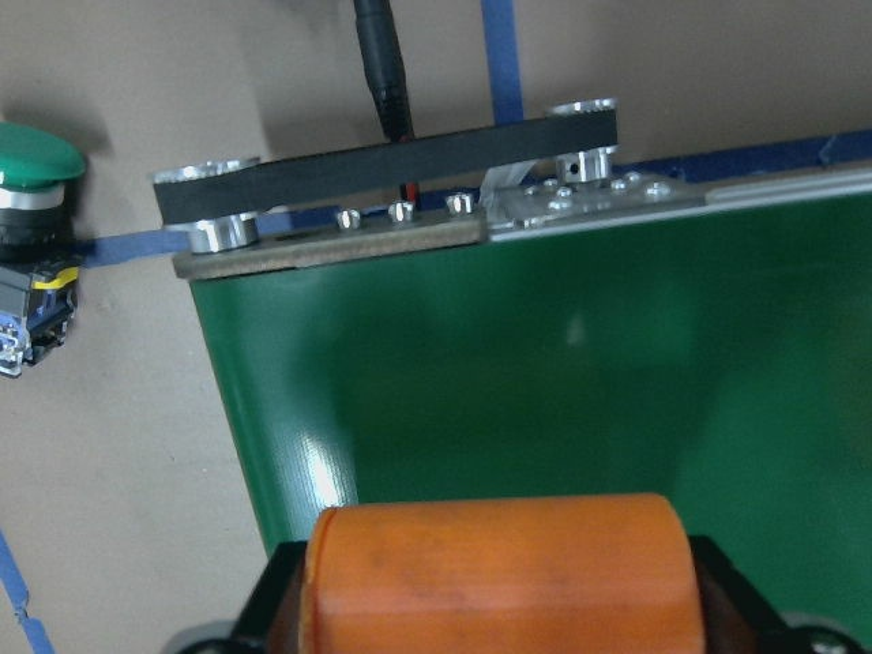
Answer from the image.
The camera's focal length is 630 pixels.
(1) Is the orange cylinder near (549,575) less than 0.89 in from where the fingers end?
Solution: No.
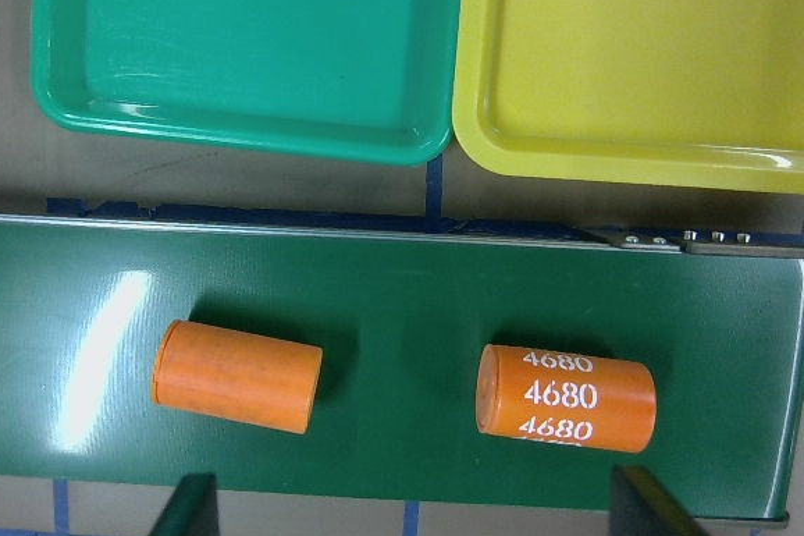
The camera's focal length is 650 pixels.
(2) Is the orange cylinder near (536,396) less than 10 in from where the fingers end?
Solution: Yes.
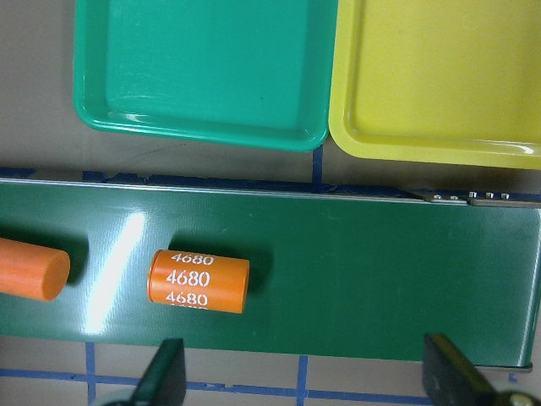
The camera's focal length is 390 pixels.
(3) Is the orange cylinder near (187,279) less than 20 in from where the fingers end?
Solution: Yes.
